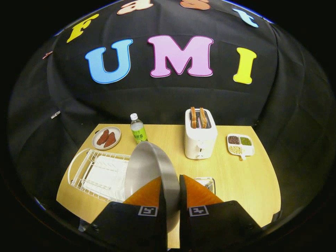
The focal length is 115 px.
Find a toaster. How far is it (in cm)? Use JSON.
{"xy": [200, 138], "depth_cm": 39.1}
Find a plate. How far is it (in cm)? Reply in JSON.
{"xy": [149, 168], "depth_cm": 22.0}
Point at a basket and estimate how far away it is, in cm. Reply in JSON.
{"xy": [206, 183], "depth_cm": 34.0}
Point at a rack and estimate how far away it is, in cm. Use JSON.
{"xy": [98, 173], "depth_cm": 40.4}
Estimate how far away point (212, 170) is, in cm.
42.9
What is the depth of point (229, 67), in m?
0.518
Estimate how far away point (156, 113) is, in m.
0.733
